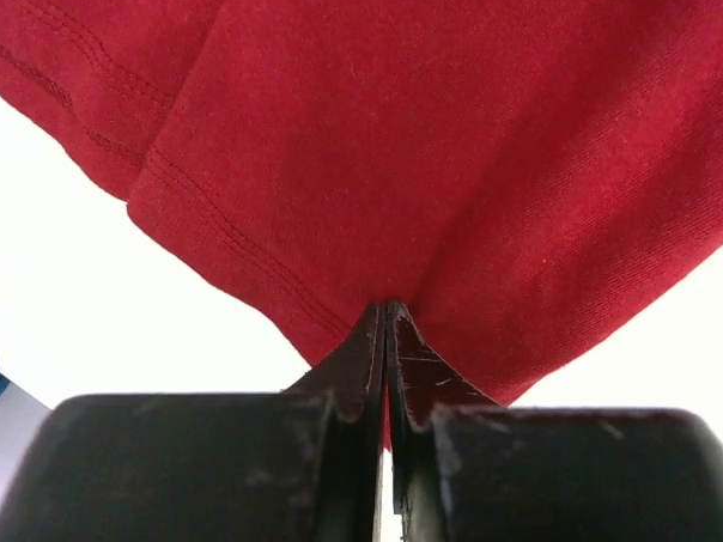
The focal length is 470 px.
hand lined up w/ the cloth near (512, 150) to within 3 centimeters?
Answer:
no
